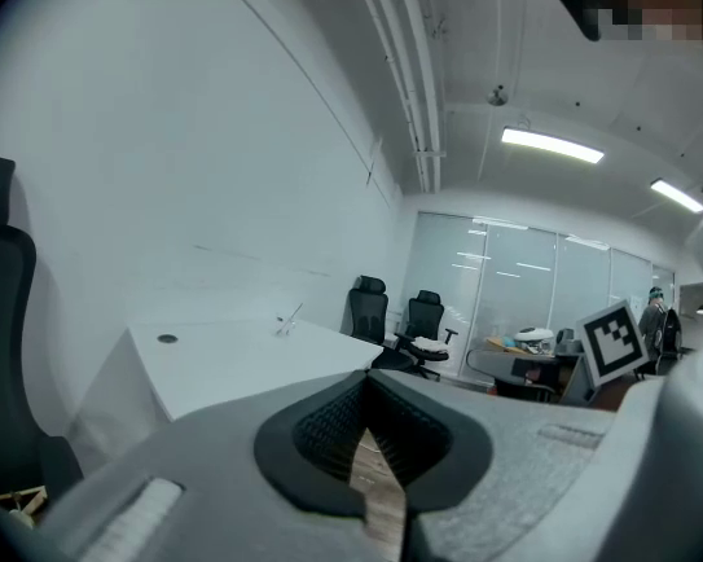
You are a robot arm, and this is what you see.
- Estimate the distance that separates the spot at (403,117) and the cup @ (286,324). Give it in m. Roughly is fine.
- About 3.17 metres.
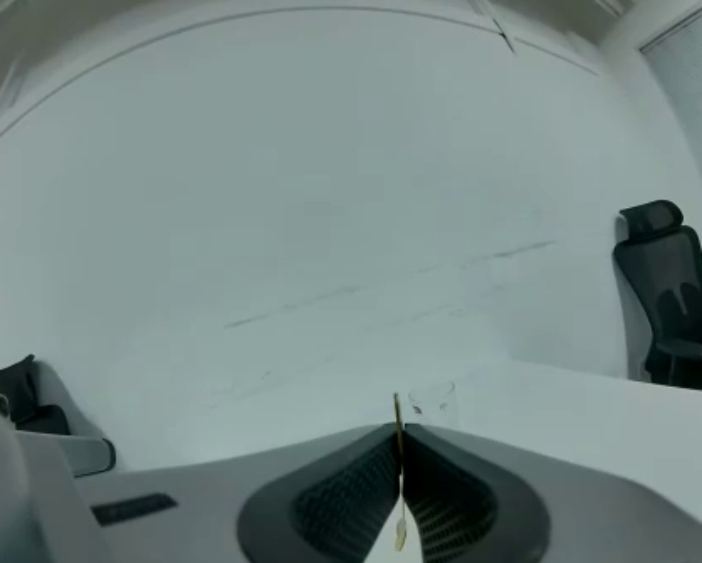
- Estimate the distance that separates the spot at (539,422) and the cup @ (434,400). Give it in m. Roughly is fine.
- About 0.19 metres.
